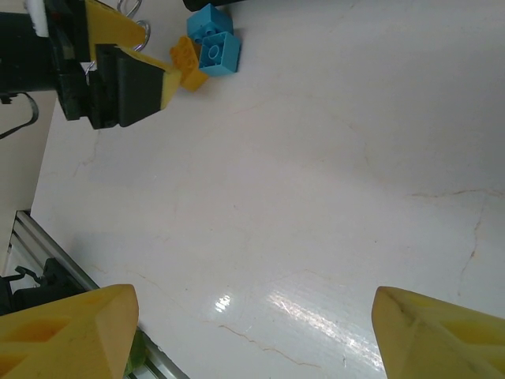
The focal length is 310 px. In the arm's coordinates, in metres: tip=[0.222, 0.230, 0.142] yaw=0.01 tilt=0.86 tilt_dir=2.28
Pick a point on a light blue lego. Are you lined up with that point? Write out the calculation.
Light blue lego: pixel (219, 53)
Spot straight below the gripper: (378, 268)
Error right in the picture ≈ -0.122 m
Error up in the picture ≈ 0.184 m
Picture right, in the arm's axes = (cos(yaw), sin(yaw)) = (cos(0.01), sin(0.01)) = (1.000, 0.010)
Picture up, in the arm's axes = (-sin(yaw), cos(yaw)) = (-0.010, 1.000)
Move = error right · picture right + error up · picture up = -0.122 · (1.000, 0.010) + 0.184 · (-0.010, 1.000) = (-0.124, 0.183) m
New position = tip + move = (0.222, 0.230) + (-0.124, 0.183) = (0.098, 0.413) m
Distance to move = √((-0.124)² + 0.183²) = 0.221 m
Lined up (within 0.02 m)? 0.221 ≥ 0.02, so no
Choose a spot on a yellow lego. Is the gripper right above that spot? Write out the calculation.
Yellow lego: pixel (185, 54)
Spot straight below the gripper: (378, 268)
Error right in the picture ≈ -0.168 m
Error up in the picture ≈ 0.199 m
Picture right, in the arm's axes = (cos(yaw), sin(yaw)) = (cos(0.01), sin(0.01)) = (1.000, 0.010)
Picture up, in the arm's axes = (-sin(yaw), cos(yaw)) = (-0.010, 1.000)
Move = error right · picture right + error up · picture up = -0.168 · (1.000, 0.010) + 0.199 · (-0.010, 1.000) = (-0.170, 0.197) m
New position = tip + move = (0.222, 0.230) + (-0.170, 0.197) = (0.052, 0.427) m
Distance to move = √((-0.170)² + 0.197²) = 0.260 m
Lined up (within 0.02 m)? 0.260 ≥ 0.02, so no
